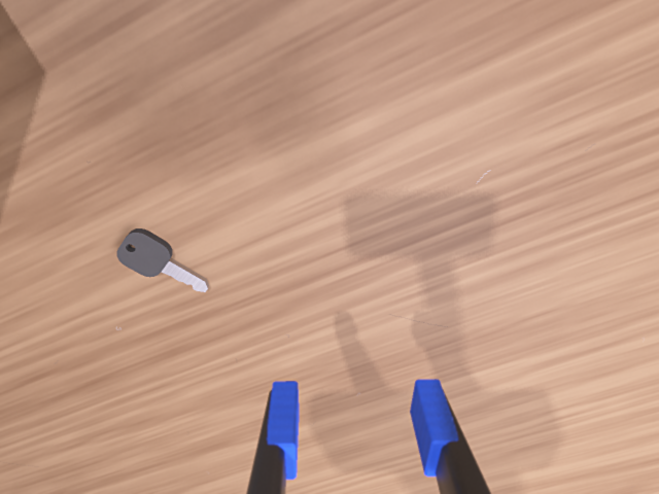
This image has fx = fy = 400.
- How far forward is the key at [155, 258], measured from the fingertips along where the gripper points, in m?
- 0.078 metres
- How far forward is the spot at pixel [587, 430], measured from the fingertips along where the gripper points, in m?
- 0.081 metres
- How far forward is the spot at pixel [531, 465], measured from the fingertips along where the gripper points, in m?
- 0.081 metres
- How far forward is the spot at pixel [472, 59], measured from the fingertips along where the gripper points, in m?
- 0.081 metres
